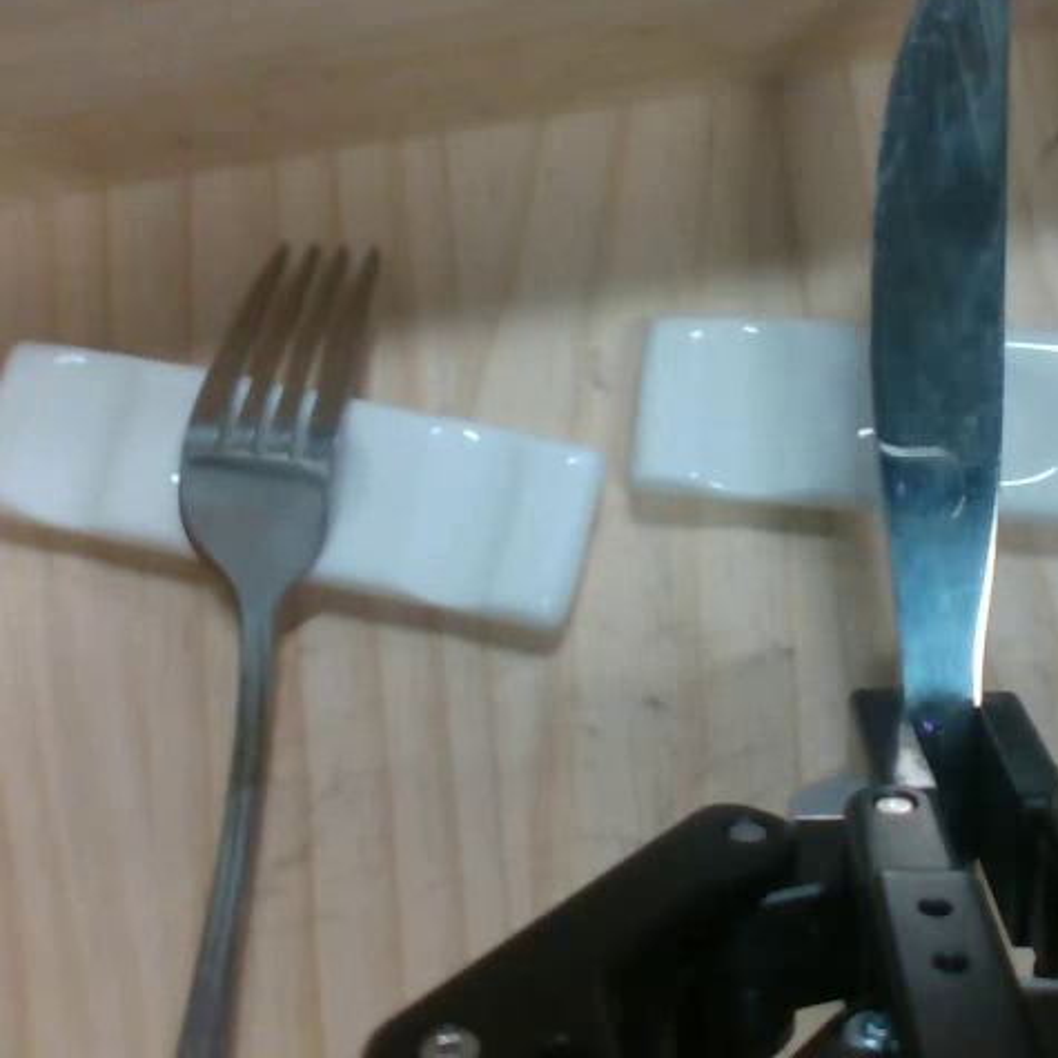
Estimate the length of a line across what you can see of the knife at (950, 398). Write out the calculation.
Real size ≈ 1.7 cm
Opposite edges: (873, 397), (1003, 400)
Size in the image = √((1003 - 873)² + (400 - 397)²) = 130 px
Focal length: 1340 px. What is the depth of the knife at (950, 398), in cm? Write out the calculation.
Distance = focal length × real size / size in the image = 1340 × 1.7 / 130 = 17.5 cm
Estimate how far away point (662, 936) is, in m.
0.116
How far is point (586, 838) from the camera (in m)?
0.233
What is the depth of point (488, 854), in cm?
23.4
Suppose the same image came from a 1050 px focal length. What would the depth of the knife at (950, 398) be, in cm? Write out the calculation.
Distance = focal length × real size / size in the image = 1050 × 1.7 / 130 = 13.7 cm
